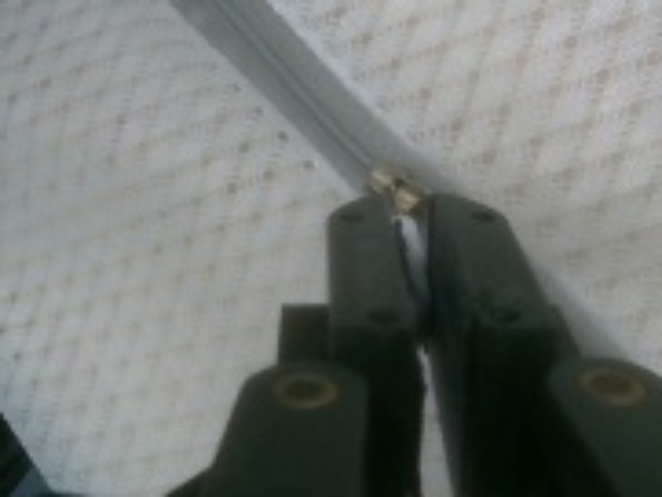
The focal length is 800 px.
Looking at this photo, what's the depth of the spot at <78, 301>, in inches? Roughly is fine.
6
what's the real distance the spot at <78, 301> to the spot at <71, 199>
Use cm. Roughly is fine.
2
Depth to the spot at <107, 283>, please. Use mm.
160
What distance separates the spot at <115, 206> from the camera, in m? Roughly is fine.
0.16
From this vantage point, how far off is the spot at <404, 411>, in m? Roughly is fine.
0.08
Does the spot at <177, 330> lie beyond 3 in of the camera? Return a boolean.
True
